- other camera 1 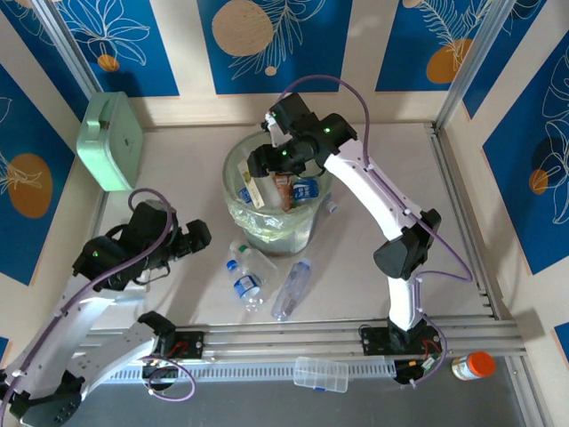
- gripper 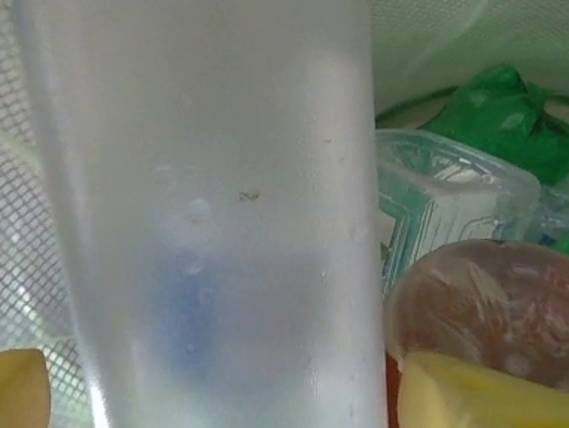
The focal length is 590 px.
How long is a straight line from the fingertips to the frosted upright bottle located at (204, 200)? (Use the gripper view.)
3.1 cm.

